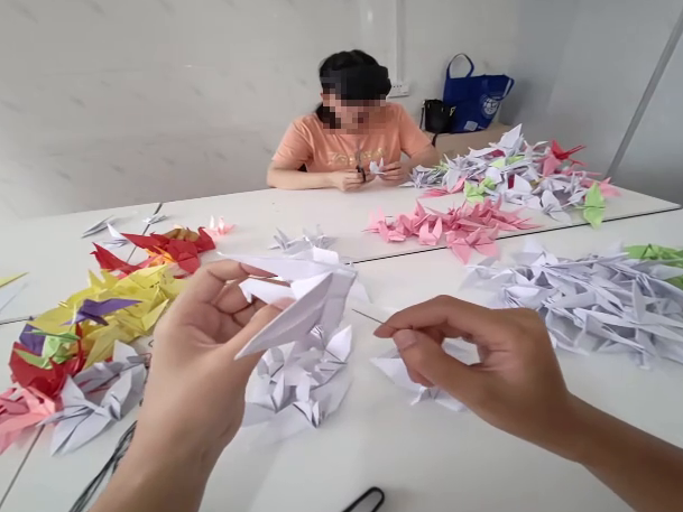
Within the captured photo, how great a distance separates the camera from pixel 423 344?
0.183 metres

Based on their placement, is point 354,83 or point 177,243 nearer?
point 177,243

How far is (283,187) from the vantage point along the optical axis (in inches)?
45.94

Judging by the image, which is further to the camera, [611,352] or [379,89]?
[379,89]

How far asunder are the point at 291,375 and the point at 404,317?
0.997ft

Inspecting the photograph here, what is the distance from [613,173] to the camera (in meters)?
1.584

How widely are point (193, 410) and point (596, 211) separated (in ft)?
2.919

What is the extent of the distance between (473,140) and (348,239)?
5.763 ft

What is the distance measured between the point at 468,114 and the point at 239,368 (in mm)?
2251

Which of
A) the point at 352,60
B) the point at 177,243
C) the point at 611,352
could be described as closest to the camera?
the point at 611,352

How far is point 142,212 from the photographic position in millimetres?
1036

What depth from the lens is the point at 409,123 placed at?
1.211 meters

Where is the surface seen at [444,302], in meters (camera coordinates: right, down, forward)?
(0.054, 0.033, 0.187)

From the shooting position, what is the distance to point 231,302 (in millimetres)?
217

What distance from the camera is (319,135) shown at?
1177 millimetres

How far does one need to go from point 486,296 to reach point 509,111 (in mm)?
2250

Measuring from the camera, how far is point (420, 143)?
1232 mm

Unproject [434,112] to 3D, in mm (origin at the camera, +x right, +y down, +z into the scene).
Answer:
(544, -1106, 2034)

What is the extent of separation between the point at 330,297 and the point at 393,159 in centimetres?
120.8

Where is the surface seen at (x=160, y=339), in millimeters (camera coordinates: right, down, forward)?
(-94, 58, 188)

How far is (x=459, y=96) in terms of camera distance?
198.1 cm

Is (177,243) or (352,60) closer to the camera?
(177,243)

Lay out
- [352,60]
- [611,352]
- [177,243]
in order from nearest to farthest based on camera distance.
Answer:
1. [611,352]
2. [177,243]
3. [352,60]
